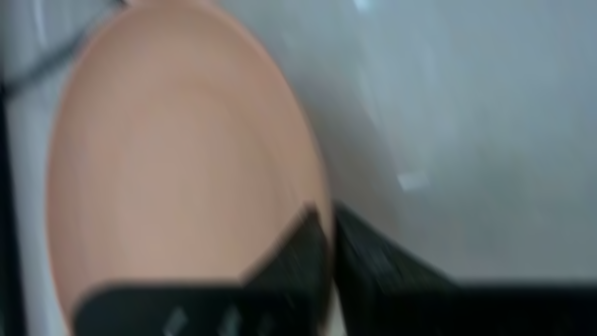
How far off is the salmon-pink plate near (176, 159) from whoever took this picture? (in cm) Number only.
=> 16.1
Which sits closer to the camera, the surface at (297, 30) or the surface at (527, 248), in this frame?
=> surface at (527, 248)
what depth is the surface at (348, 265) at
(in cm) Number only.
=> 8.0
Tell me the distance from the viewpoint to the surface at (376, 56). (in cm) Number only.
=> 14.0
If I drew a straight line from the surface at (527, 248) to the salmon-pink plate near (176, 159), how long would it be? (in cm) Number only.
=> 16.1
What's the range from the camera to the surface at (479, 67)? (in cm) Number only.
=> 12.1
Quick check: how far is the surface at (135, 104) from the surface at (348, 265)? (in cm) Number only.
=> 14.6
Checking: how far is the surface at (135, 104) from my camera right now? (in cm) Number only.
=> 16.6
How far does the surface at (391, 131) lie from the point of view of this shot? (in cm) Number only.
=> 13.6
